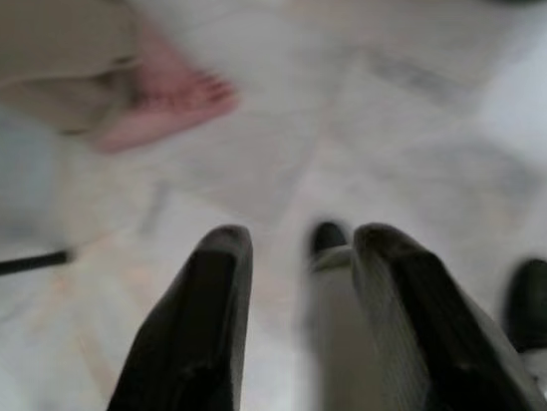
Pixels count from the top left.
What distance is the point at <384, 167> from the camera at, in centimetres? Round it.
61 cm
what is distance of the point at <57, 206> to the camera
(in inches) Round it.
31 in
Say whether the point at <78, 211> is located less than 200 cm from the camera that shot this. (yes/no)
Yes
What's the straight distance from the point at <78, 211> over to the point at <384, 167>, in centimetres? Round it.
57 cm
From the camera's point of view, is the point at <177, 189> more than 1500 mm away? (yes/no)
No
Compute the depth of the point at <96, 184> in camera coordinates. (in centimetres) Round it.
76 cm
